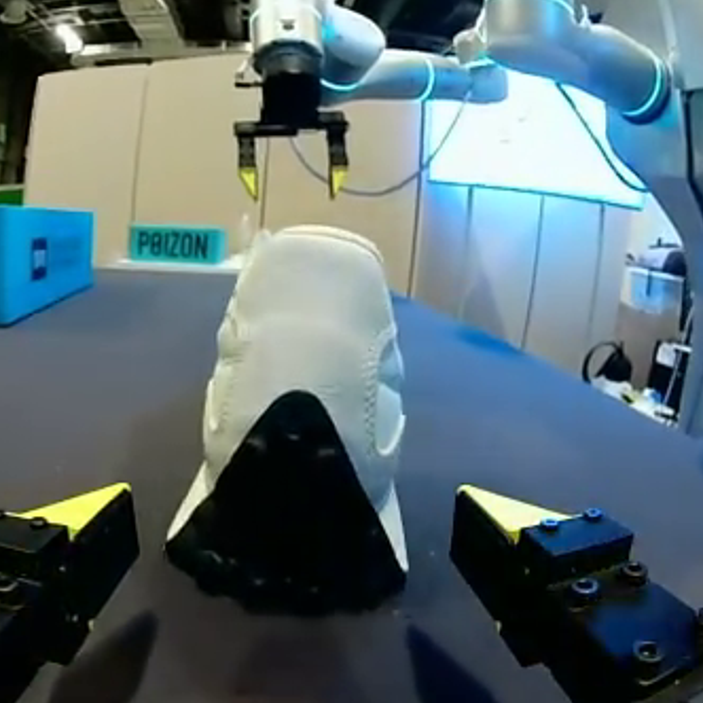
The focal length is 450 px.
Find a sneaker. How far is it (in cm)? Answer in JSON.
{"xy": [301, 356], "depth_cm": 12.3}
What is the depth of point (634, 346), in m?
2.299
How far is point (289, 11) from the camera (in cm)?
46.5
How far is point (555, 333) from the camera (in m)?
2.425
